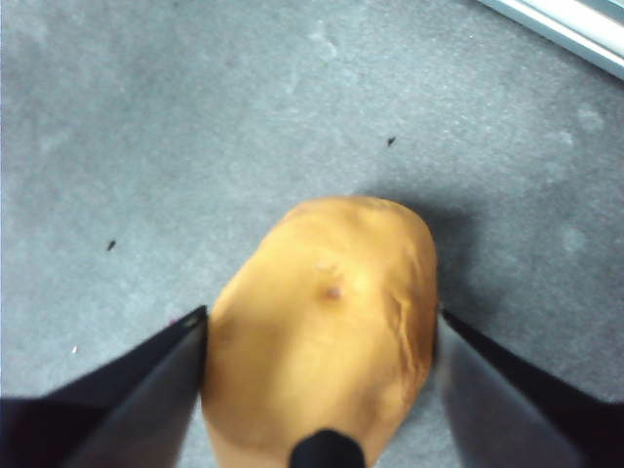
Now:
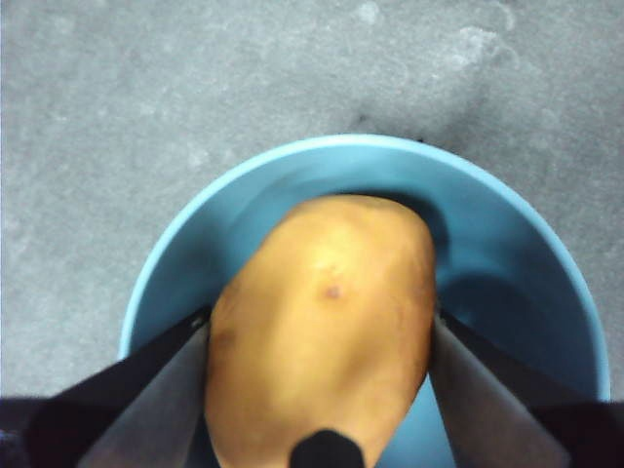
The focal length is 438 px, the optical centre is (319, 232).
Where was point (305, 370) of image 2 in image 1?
moved
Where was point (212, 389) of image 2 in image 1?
on the gripper
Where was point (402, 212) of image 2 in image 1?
moved
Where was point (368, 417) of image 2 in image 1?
moved
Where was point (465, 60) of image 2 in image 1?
out of view
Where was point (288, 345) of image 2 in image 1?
moved
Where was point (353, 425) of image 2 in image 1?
moved
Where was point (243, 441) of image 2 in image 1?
moved
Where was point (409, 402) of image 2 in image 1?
moved
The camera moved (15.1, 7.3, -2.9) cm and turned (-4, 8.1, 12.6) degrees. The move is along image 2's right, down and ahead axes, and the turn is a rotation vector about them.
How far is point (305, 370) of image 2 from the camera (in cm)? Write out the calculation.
In image 1: it moved, so can't triangulate
Estimated depth ≈ 9.4 cm
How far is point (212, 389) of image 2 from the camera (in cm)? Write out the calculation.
In image 1: it moves with the camera, so can't triangulate
Estimated depth ≈ 10.6 cm
